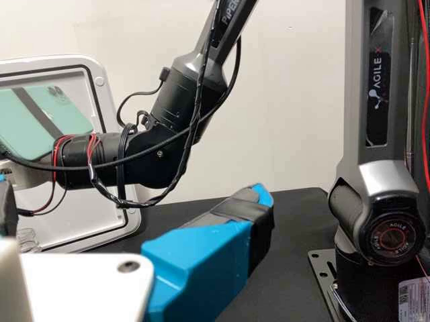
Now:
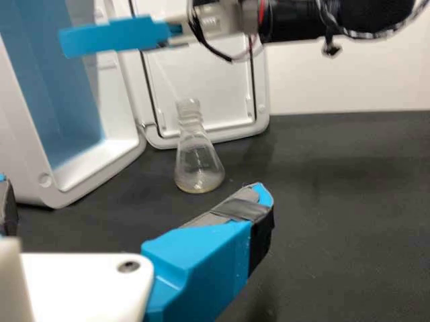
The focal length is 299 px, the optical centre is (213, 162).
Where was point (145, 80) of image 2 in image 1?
out of view
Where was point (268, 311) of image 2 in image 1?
out of view
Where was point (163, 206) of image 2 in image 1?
out of view
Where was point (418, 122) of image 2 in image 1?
[274, 207]
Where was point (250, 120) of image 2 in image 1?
[121, 222]
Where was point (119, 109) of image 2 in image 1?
out of view
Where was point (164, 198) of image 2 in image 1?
out of view
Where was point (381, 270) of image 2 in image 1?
out of view
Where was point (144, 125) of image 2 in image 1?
out of view
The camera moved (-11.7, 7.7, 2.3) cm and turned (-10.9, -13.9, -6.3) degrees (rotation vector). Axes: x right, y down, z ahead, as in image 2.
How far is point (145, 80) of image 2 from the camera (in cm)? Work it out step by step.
In image 1: out of view, so can't triangulate
Depth by eye ≈ 57.9 cm
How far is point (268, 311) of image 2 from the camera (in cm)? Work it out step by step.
In image 1: out of view, so can't triangulate
Depth by eye ≈ 25.2 cm
